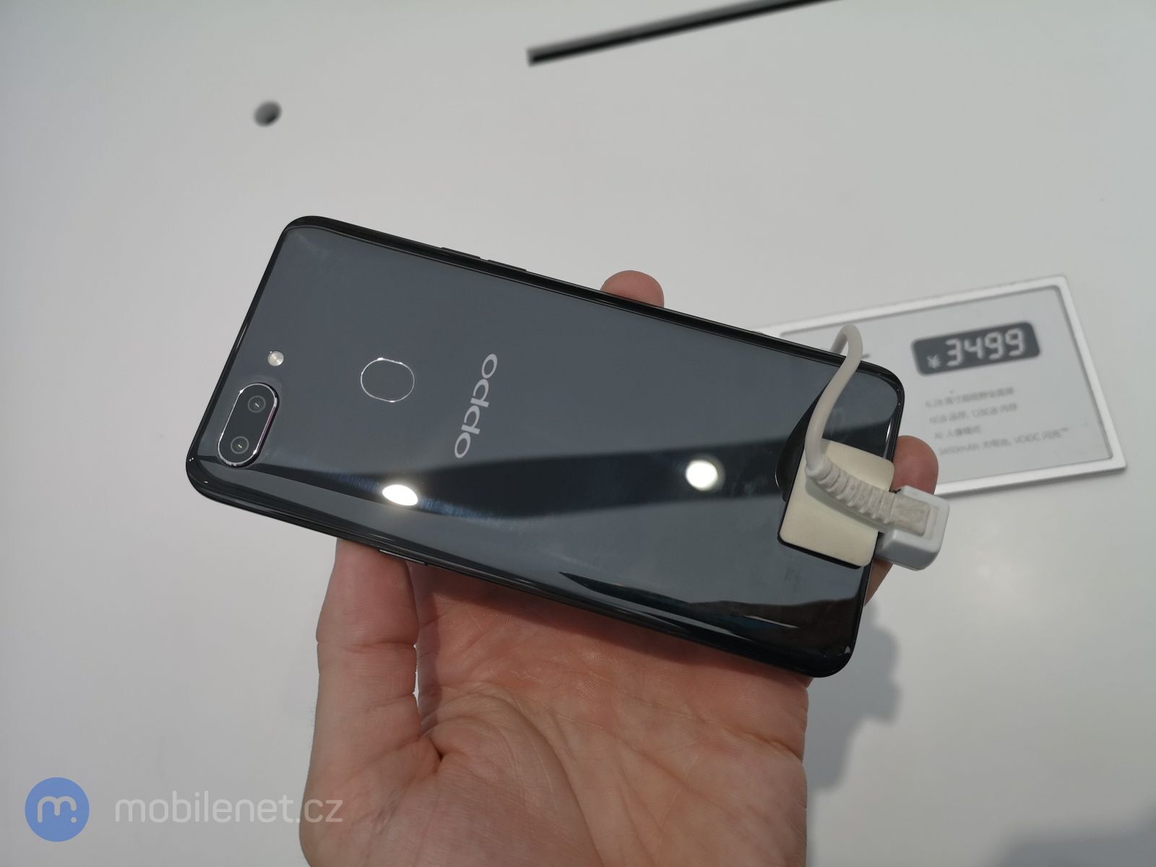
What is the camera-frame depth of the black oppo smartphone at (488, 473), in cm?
21.1
